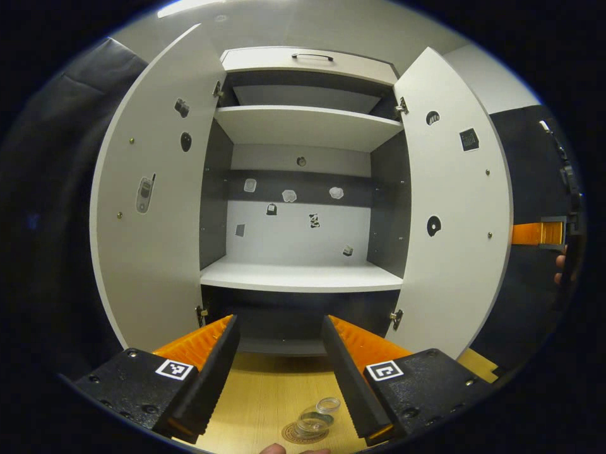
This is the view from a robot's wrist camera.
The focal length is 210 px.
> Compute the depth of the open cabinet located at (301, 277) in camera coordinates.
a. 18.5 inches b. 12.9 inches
a
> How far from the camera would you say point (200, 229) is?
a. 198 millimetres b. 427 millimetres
b
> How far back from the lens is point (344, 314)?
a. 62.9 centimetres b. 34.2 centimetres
a
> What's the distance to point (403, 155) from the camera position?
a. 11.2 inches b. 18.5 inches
b
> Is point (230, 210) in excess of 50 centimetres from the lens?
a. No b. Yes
b
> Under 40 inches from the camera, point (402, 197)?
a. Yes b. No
a
